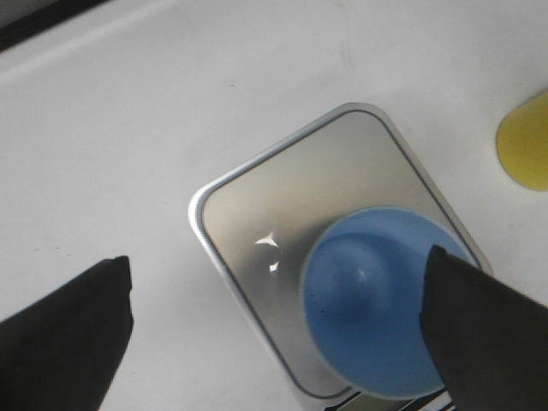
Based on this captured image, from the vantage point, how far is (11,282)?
10.55 inches

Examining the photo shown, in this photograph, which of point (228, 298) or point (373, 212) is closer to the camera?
point (373, 212)

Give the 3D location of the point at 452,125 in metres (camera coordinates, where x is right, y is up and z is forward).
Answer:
(0.128, 0.044, 0.304)

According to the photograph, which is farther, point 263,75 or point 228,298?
point 263,75

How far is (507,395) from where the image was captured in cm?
7.3

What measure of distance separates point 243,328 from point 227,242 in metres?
0.07

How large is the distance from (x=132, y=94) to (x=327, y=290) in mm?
185

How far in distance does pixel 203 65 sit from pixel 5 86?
13.3cm

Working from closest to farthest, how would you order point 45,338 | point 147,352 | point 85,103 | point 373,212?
point 45,338, point 373,212, point 147,352, point 85,103

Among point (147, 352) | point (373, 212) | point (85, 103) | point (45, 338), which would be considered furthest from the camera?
point (85, 103)

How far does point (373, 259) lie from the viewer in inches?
9.69

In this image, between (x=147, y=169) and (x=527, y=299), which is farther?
(x=147, y=169)

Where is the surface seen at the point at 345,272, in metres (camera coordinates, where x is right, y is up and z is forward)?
(0.043, -0.052, 0.253)

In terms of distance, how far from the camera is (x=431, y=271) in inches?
3.95

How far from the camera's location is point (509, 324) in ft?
0.24

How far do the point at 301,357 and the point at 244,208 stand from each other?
0.09m

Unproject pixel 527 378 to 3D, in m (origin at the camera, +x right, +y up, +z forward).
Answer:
(0.041, -0.031, 0.069)

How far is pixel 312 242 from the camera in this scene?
0.25m

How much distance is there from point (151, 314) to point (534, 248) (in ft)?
0.86

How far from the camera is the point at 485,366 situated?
0.08 m

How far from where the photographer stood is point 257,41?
30.5cm

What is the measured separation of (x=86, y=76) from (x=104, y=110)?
0.03 meters

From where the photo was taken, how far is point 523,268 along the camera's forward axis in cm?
28.9
